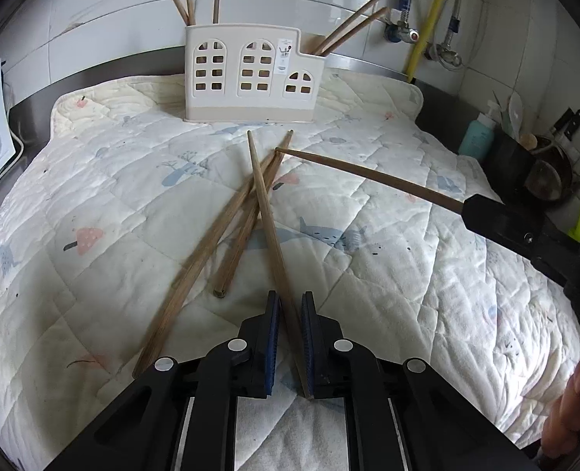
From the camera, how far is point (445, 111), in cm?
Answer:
Roughly 46.8 centimetres.
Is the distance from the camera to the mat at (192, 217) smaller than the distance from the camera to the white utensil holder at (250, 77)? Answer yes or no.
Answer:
Yes
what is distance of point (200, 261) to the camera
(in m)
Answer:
I'd say 0.134 metres.
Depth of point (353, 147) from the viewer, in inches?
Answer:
11.2 inches, roughly.
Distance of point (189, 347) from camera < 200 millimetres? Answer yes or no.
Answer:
Yes
